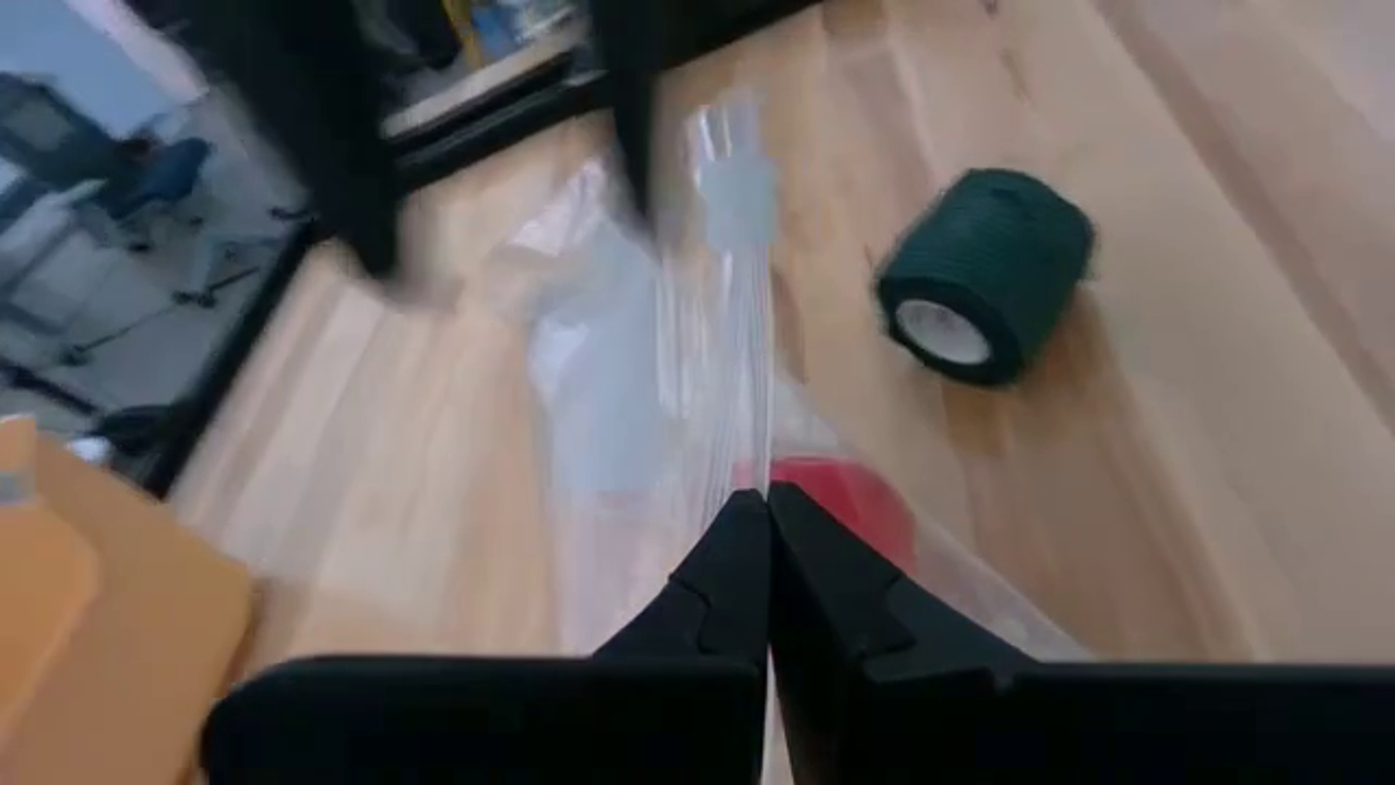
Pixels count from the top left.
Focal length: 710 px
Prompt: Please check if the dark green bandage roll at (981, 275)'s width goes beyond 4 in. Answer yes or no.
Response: No.

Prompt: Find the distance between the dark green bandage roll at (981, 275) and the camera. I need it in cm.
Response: 21 cm.

